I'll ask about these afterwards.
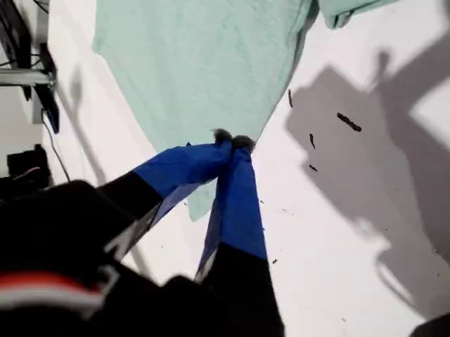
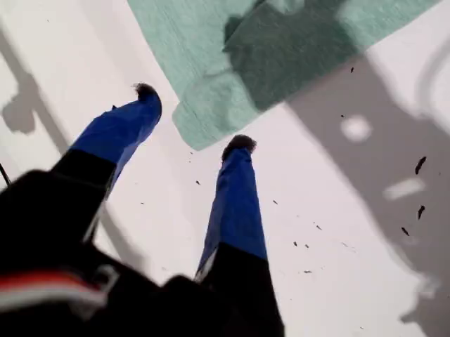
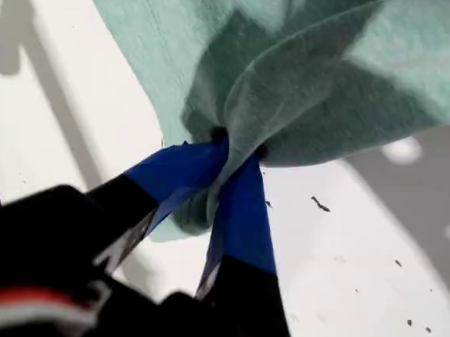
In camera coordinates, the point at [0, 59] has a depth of 0.292 metres.
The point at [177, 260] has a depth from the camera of 0.299 metres.
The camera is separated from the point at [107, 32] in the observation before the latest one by 0.260 metres.
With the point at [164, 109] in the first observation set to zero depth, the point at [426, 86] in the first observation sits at -0.159 metres.
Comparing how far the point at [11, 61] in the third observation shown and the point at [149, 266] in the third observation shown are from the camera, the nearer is the point at [11, 61] in the third observation shown.
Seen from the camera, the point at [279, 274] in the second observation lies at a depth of 0.287 metres.
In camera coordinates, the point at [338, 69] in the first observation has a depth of 0.184 metres.
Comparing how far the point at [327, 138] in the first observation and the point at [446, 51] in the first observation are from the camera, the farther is the point at [327, 138] in the first observation.
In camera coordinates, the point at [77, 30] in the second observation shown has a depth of 0.275 metres.
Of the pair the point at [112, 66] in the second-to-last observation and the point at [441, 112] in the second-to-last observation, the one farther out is the point at [112, 66] in the second-to-last observation.
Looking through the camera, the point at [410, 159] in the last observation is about 0.156 metres away.
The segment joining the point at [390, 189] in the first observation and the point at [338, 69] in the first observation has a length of 0.068 metres.
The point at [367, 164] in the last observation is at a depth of 0.167 metres.
